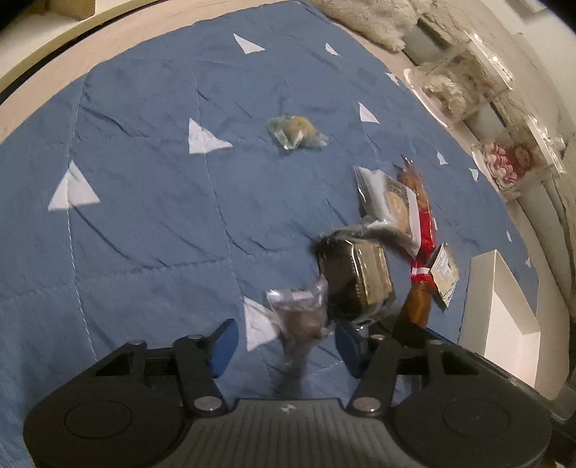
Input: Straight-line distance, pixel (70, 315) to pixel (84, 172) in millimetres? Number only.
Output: 91
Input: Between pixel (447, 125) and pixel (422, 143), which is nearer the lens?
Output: pixel (422, 143)
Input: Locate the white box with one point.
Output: (504, 309)
